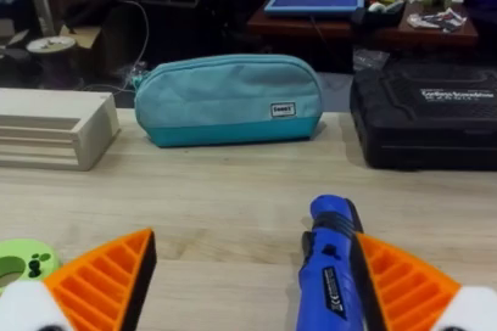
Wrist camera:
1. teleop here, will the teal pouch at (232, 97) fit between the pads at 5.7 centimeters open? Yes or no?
No
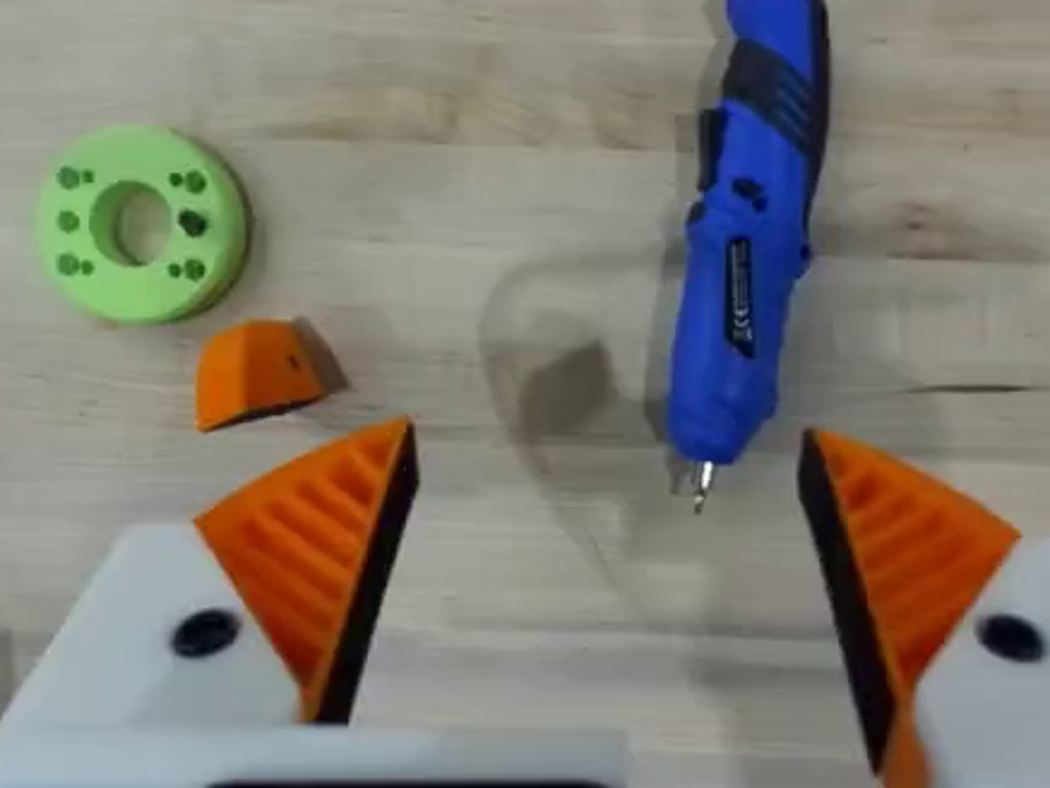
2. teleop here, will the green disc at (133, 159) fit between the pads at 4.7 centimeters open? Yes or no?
No
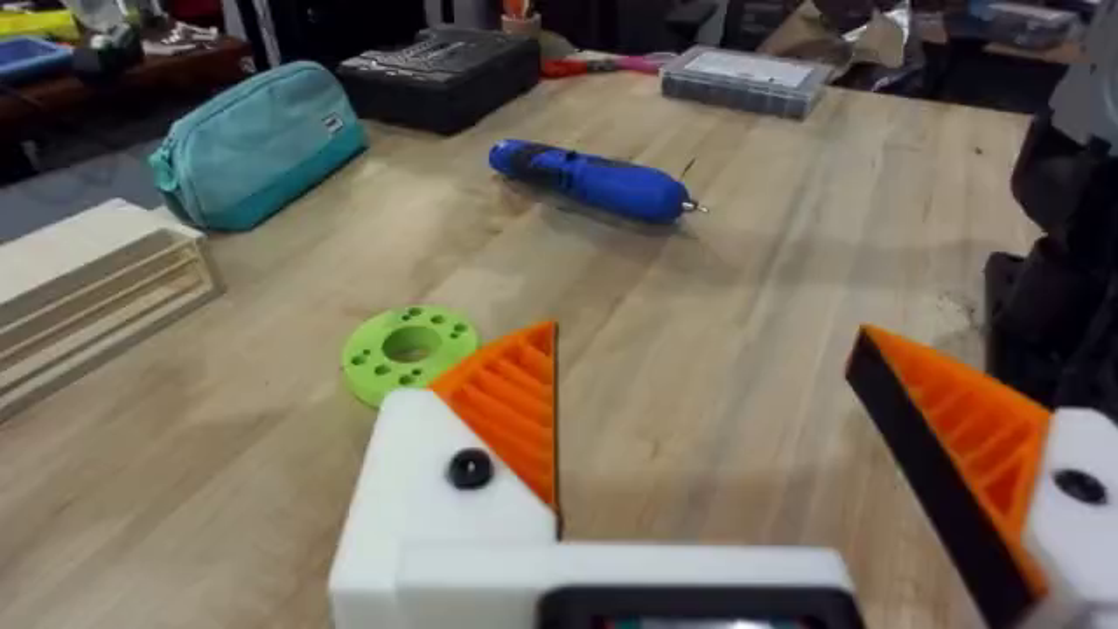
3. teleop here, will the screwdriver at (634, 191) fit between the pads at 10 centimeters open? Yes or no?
Yes
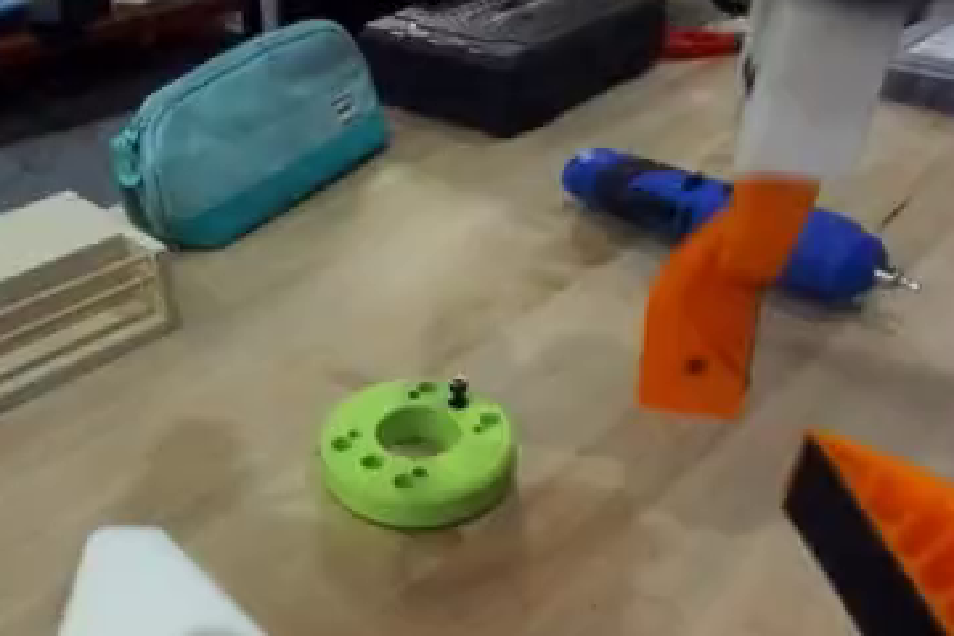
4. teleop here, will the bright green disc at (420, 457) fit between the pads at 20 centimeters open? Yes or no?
Yes
